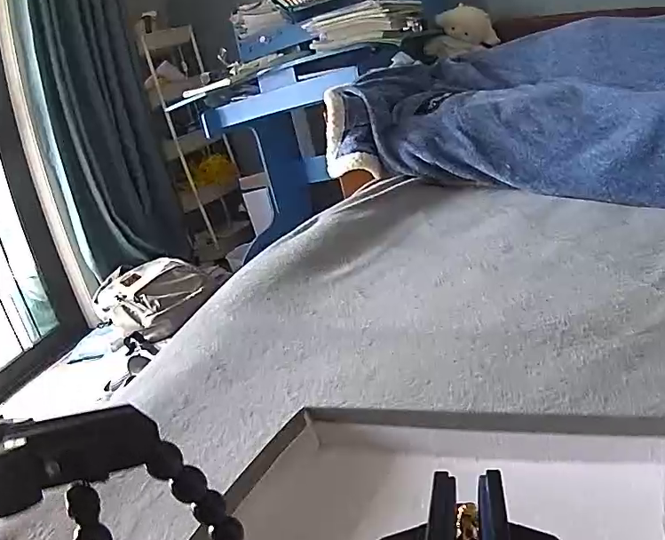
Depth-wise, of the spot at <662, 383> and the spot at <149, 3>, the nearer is the spot at <662, 383>.
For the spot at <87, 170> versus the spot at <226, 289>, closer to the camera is the spot at <226, 289>.
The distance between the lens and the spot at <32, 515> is 15.8 inches.
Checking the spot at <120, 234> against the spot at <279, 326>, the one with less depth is the spot at <279, 326>.
